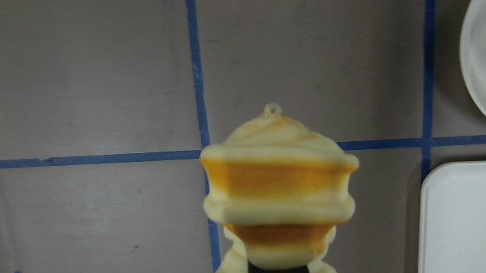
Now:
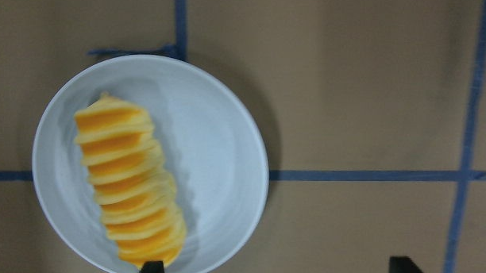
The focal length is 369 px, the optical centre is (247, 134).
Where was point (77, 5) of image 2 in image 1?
out of view
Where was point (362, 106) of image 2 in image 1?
[116, 102]
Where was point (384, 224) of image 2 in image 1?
[152, 196]
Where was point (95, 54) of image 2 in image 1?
out of view
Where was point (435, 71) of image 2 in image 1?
[165, 72]
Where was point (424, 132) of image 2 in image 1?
[167, 120]
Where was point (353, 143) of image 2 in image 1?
[115, 132]
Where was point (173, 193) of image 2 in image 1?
out of view
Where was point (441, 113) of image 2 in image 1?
[176, 105]
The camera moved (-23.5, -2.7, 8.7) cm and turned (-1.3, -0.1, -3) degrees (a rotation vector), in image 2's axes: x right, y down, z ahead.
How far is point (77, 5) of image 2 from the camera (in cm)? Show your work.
Match in image 1: out of view, so can't triangulate
Depth by eye ≈ 30.4 cm
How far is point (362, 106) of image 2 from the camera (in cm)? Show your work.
Match in image 1: (116, 102)
Lens distortion: small
Without the rotation = (116, 102) rotated by (1.3, 0.1, 3) degrees = (118, 87)
Disparity in x = 118 - 362 = -244 px
Pixels from centre = 118 - 247 = -129 px
Depth = (focal length · move right - pixels from centre · move ahead) / disparity = (369 · (-23.5) - (-129) · 8.7) / (-244) = (-8671.5 - (-1122.3)) / (-244) = -7549.2 / (-244) = 30.9 cm
